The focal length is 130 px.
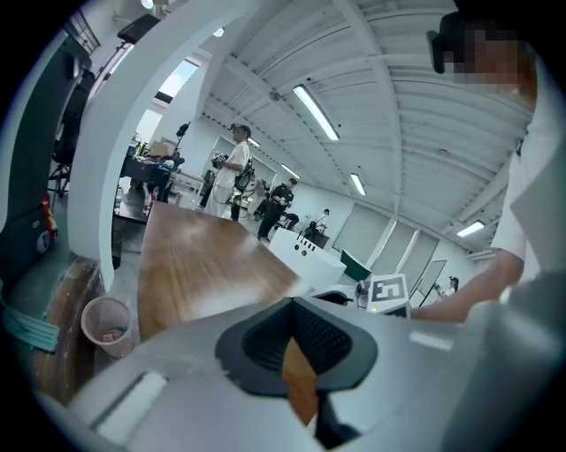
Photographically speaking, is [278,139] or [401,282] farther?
[278,139]

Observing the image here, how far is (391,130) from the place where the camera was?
1340 millimetres

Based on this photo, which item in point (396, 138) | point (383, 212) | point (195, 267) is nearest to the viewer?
point (195, 267)

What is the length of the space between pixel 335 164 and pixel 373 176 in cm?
113.3

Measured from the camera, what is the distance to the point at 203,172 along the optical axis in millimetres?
4538

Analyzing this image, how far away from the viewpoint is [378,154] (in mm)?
2252

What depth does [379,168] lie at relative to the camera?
2.640m

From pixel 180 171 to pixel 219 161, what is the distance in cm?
173.4

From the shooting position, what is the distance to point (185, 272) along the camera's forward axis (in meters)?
0.297

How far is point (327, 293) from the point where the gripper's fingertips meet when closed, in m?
0.181

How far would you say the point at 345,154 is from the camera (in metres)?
2.902

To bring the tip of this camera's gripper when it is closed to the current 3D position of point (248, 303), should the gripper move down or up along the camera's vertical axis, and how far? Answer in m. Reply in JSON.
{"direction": "down", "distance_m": 0.150}

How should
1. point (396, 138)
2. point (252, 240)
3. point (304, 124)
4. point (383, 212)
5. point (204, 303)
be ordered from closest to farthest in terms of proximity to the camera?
1. point (204, 303)
2. point (252, 240)
3. point (396, 138)
4. point (304, 124)
5. point (383, 212)

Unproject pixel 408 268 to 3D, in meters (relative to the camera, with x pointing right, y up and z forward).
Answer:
(3.754, -1.251, 3.225)

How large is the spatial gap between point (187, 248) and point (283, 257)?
2.258m

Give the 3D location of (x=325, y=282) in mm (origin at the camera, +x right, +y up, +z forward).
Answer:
(611, -883, 2040)

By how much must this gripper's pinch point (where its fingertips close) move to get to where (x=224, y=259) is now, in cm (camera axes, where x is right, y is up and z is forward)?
(-24.0, -6.2, 34.7)

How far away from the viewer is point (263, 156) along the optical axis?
4.744 meters

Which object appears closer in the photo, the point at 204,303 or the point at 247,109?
the point at 204,303

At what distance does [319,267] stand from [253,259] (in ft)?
5.773

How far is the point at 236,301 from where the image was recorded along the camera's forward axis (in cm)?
31.3

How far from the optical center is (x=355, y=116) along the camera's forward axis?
167.6 centimetres

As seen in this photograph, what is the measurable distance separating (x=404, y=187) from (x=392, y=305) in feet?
12.637

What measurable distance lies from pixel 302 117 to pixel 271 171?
288.4 centimetres

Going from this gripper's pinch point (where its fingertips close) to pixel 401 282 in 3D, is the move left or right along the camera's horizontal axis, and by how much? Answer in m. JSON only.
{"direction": "right", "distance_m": 0.176}

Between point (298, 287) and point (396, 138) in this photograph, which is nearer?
point (298, 287)

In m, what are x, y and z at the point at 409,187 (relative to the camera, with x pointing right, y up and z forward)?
(2.920, 0.993, 2.477)
